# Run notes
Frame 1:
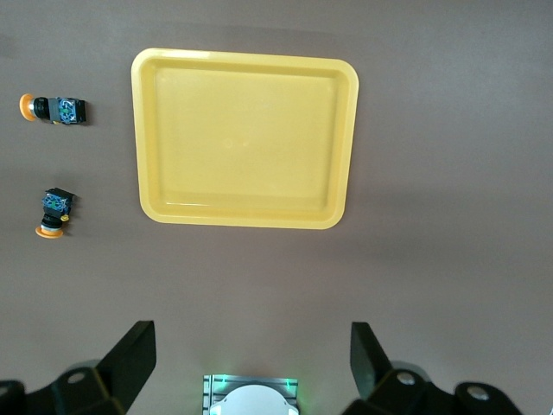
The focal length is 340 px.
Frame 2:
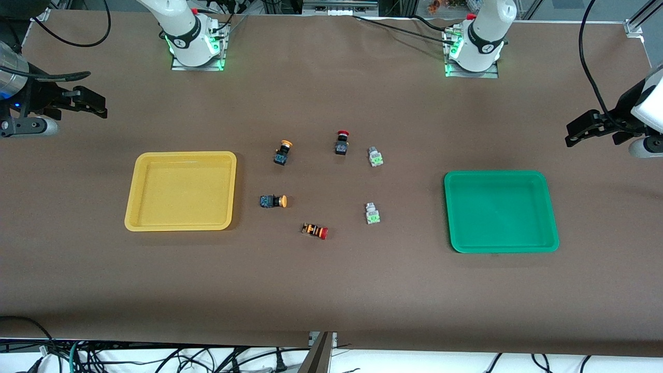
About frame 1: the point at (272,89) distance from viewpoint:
51.6 cm.
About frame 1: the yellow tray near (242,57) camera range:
47.7 cm.
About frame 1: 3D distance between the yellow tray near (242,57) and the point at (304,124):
13.6 cm.
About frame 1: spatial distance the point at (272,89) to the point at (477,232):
43.9 cm.
